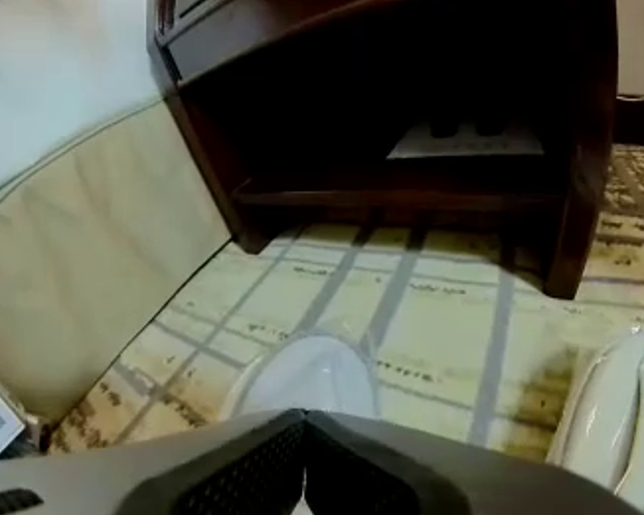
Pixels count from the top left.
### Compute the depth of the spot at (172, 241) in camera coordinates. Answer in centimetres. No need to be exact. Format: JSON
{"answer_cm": 45}

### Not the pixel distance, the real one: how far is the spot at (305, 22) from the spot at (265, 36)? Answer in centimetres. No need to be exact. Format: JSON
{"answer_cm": 5}

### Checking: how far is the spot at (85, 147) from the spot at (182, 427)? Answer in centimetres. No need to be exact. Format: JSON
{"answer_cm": 37}

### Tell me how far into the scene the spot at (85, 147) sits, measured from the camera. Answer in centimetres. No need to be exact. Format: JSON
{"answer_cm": 32}

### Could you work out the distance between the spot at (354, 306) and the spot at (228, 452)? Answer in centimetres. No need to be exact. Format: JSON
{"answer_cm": 30}

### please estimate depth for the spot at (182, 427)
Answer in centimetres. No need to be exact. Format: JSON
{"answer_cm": 28}

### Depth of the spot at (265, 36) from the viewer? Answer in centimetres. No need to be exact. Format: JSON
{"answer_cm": 26}

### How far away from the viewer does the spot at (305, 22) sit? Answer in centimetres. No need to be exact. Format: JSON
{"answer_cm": 24}

